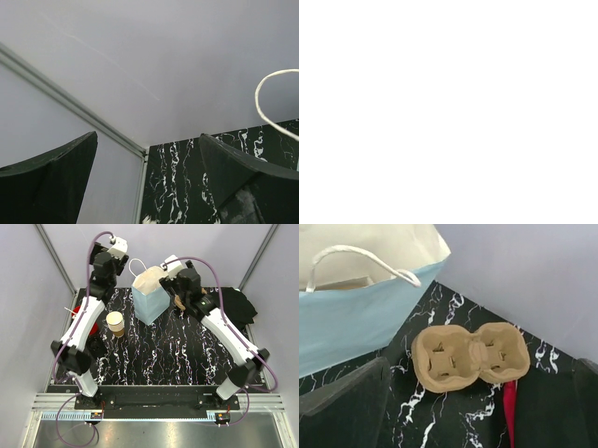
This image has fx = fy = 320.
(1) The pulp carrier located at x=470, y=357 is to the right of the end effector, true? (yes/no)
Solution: no
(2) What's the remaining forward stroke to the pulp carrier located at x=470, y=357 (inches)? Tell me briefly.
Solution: 8.6 in in the pointing direction.
